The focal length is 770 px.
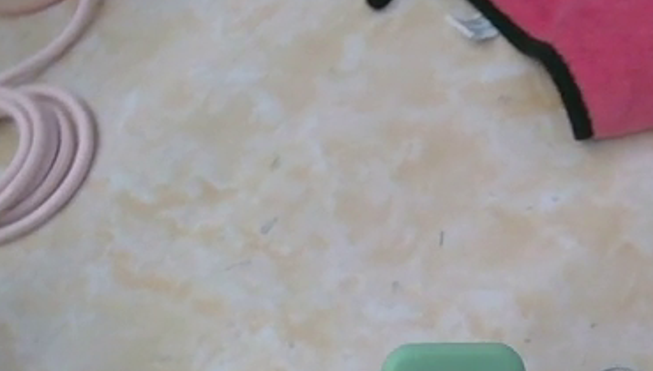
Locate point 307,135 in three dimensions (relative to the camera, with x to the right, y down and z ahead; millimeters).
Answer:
(-8, -26, 421)

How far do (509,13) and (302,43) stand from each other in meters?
0.120

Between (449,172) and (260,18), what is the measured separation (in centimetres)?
17.0

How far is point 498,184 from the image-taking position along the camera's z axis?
1.188ft

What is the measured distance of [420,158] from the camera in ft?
1.270

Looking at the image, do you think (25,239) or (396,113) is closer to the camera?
(396,113)

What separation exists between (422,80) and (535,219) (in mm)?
108

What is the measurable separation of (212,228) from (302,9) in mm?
147

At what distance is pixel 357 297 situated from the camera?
0.357 meters

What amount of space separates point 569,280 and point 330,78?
182mm

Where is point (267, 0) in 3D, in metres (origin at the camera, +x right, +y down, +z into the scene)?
(-0.031, -0.108, 0.489)

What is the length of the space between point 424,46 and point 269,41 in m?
0.096

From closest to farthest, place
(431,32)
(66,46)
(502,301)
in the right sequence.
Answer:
(502,301), (431,32), (66,46)

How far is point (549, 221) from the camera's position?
1.118 feet

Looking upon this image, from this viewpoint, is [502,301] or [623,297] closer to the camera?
[623,297]

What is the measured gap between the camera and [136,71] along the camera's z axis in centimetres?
49.5

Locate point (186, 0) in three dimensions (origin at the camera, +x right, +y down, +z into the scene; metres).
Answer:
(-0.082, -0.111, 0.515)

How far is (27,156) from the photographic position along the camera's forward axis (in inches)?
18.21

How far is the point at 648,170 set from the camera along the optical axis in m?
0.336

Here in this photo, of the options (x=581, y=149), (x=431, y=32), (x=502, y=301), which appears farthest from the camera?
(x=431, y=32)

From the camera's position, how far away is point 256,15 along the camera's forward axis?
1.595 ft

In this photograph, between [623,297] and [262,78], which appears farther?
[262,78]

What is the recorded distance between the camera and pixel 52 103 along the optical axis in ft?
1.637
